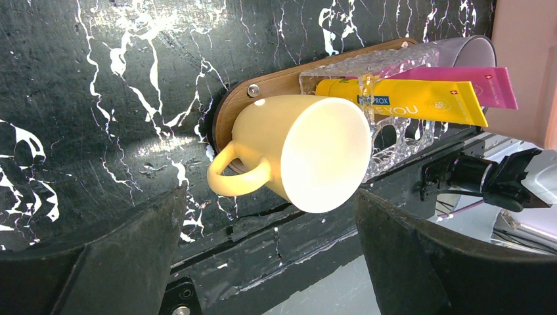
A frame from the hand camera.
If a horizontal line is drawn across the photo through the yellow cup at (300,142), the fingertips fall below it.
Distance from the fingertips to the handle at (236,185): 2.9 centimetres.
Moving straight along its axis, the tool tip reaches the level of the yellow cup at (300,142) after 4.5 centimetres.
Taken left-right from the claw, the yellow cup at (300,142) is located 2.0 centimetres right.
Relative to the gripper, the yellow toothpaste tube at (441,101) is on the right.
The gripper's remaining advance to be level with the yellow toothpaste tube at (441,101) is 7.1 centimetres.
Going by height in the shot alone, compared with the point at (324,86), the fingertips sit lower.
